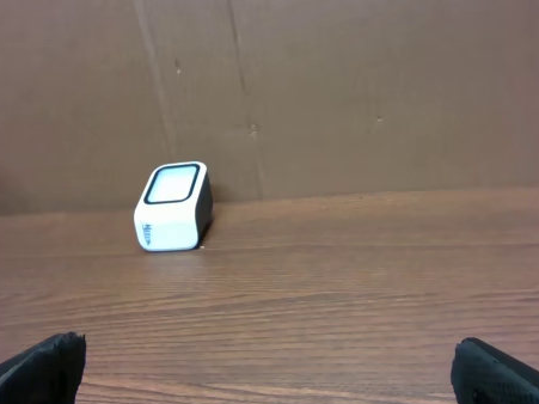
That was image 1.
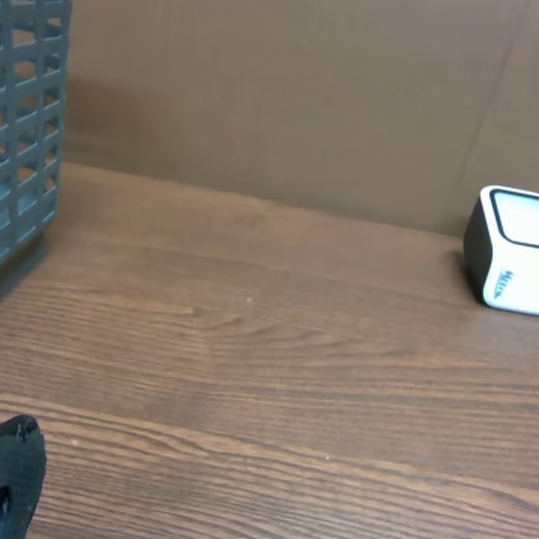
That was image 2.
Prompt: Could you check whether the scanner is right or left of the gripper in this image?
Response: Right.

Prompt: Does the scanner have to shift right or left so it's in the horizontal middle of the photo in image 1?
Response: Right.

